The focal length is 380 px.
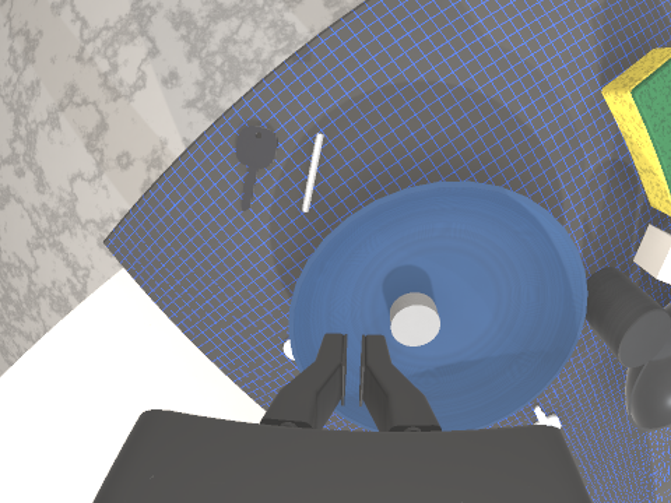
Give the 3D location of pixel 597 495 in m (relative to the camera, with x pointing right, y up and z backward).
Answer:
(0.354, -0.334, -0.353)

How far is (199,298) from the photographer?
0.268 metres

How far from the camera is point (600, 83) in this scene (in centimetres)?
18.5

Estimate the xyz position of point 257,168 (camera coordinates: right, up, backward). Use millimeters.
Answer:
(-47, 51, -225)

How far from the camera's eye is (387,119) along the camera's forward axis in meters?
0.210

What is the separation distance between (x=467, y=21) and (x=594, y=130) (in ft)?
0.355

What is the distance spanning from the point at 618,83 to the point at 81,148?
1.452 metres

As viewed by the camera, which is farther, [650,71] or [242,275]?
[242,275]

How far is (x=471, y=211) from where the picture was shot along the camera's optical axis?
0.210 meters

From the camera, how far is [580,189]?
213mm

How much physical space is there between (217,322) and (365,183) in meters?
0.151

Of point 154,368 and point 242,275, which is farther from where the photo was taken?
point 154,368

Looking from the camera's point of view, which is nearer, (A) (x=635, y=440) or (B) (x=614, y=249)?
(B) (x=614, y=249)

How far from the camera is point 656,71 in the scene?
0.476ft

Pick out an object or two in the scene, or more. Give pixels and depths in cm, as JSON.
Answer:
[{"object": "cylinder", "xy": [625, 317], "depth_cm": 18.6}, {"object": "key", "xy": [255, 155], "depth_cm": 22.2}, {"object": "bowl", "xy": [475, 287], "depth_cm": 24.2}, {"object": "block", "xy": [664, 256], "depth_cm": 19.4}, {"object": "sponge", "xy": [670, 130], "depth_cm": 15.5}, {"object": "cap", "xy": [414, 319], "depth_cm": 23.6}]

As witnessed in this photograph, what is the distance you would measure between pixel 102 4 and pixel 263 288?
129.0 centimetres

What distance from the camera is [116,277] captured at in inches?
25.51

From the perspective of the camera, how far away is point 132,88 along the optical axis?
1.021 meters
